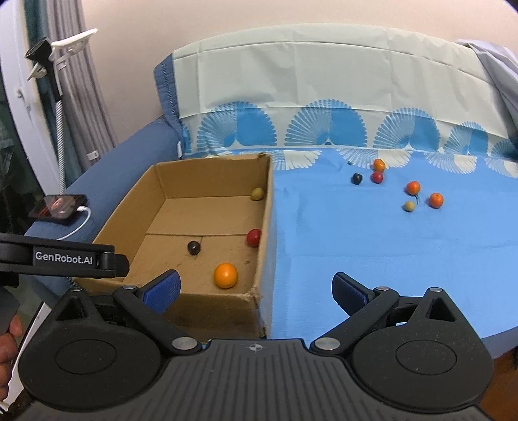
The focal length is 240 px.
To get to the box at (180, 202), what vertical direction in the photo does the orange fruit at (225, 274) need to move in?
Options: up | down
up
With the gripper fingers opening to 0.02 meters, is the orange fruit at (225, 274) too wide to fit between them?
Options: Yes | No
Yes
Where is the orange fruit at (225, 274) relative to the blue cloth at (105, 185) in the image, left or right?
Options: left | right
right
